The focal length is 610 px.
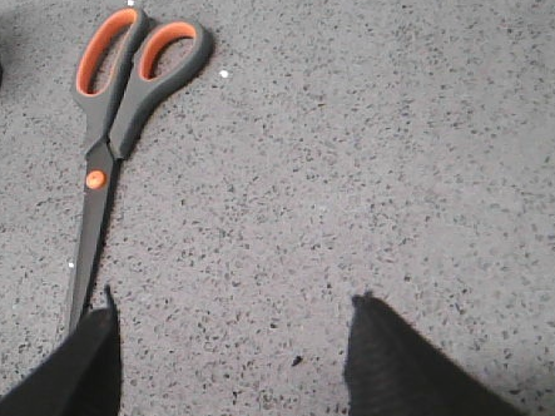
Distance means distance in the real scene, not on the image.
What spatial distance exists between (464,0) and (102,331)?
27.0 centimetres

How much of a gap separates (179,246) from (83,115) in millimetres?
116

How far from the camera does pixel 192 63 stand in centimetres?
32.9

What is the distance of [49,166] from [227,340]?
15.3 cm

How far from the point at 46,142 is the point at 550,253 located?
0.26 meters

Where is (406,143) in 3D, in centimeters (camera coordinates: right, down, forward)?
(5.7, -2.9, 27.5)

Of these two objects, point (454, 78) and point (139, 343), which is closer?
point (139, 343)

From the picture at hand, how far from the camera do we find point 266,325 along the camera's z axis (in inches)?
9.82

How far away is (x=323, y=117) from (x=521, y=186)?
0.306 ft

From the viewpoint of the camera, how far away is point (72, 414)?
3.27 inches

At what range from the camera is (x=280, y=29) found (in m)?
0.34

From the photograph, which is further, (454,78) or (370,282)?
(454,78)

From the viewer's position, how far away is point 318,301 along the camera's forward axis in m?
0.25

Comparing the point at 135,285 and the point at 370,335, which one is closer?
the point at 370,335

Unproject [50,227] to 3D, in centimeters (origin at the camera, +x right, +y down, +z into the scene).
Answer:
(-11.6, 1.0, 30.8)

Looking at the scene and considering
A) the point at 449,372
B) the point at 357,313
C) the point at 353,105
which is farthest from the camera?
the point at 353,105

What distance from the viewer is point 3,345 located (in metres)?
0.28

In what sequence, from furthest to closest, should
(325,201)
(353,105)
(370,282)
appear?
(353,105) > (325,201) > (370,282)

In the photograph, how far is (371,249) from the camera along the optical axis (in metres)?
0.25

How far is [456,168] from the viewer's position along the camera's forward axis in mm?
262

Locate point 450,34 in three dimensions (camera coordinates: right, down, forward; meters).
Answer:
(0.083, -0.084, 0.299)

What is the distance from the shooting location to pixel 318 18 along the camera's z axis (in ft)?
1.09
